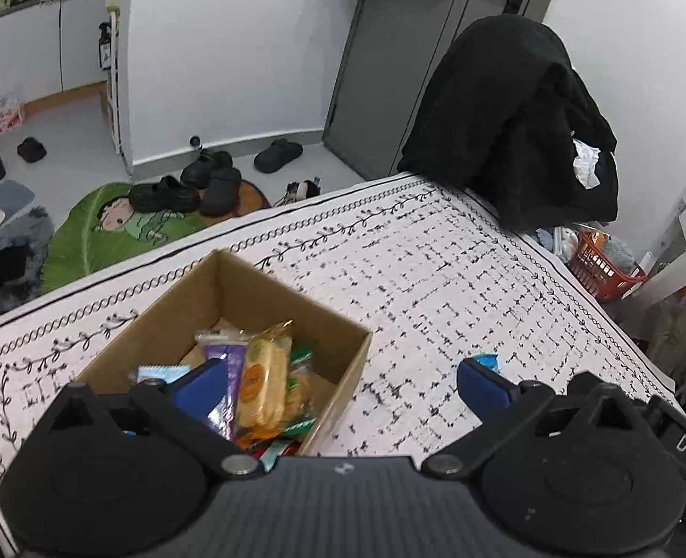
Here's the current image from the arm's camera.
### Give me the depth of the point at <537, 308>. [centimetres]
44.9 cm from the camera.

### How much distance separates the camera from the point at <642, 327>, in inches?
That's 26.7 in.

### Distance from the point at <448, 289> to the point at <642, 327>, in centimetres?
Somewhere around 72.1 cm.

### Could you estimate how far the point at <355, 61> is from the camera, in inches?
Around 51.1 in.

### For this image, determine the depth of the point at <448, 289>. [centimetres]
It's about 43.8 cm away.

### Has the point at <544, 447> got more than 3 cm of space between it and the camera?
Yep

